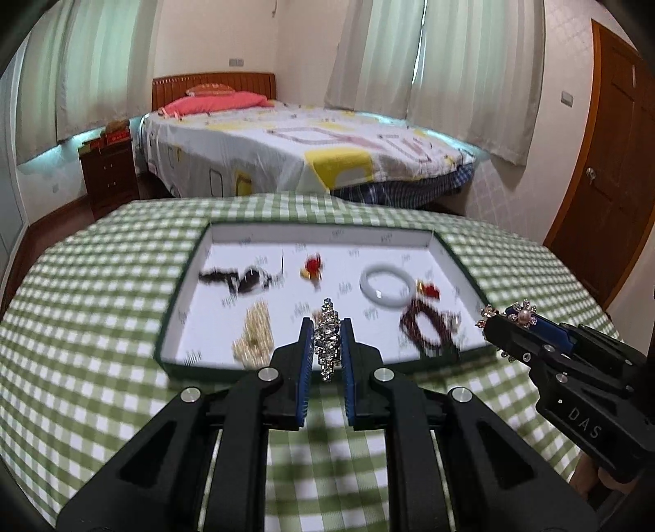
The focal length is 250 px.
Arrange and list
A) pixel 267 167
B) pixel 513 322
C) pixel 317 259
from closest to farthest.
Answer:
1. pixel 513 322
2. pixel 317 259
3. pixel 267 167

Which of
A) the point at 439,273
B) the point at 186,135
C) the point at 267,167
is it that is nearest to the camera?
the point at 439,273

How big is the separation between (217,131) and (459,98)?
56.21 inches

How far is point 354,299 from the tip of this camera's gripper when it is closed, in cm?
14.4

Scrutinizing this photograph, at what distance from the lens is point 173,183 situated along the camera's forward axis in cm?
107.3

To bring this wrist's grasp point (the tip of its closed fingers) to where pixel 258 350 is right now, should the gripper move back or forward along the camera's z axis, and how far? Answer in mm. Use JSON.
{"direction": "forward", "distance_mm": 67}

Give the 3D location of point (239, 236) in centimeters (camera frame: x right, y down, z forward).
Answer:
(-11.6, -3.7, 32.0)

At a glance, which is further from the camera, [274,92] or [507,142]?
[274,92]

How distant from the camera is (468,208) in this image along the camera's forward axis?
154.0 centimetres

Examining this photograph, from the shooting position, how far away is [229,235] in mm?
317

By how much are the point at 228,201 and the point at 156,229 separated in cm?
13.9

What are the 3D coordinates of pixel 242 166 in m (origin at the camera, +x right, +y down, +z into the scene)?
(-0.227, -0.262, 0.610)

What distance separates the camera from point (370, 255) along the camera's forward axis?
33.9cm

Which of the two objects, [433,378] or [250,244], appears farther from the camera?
[250,244]

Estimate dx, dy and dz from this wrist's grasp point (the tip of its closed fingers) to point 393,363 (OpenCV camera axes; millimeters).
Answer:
(50, 40, 46)

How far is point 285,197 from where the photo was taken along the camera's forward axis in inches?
18.68

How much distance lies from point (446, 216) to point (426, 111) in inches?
51.22

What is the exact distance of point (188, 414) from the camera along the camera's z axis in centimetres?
5.5

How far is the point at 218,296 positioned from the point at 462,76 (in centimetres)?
176.4

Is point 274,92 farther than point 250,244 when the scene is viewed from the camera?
Yes

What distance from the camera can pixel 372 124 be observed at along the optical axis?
1.300m

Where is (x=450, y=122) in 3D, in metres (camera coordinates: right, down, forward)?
(0.790, -0.917, 1.295)

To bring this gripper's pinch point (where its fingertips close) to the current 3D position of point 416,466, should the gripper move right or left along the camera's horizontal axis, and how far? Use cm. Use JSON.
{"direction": "right", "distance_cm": 2.1}

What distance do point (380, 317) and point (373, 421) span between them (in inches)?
7.68

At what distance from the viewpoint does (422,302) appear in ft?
0.872

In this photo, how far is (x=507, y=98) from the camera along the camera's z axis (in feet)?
3.173

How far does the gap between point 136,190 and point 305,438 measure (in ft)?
6.947
